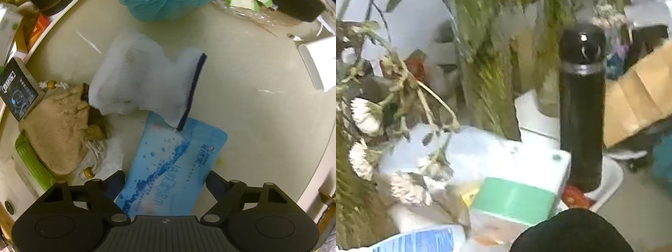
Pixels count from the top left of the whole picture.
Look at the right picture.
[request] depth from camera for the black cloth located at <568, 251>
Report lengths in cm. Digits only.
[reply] 12.9
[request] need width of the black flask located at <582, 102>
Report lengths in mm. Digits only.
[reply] 57
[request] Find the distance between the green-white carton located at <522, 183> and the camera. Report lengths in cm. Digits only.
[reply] 49.4
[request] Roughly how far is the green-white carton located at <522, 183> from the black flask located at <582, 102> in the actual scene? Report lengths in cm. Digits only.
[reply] 13.1
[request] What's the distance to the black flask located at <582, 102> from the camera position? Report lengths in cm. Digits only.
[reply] 53.0
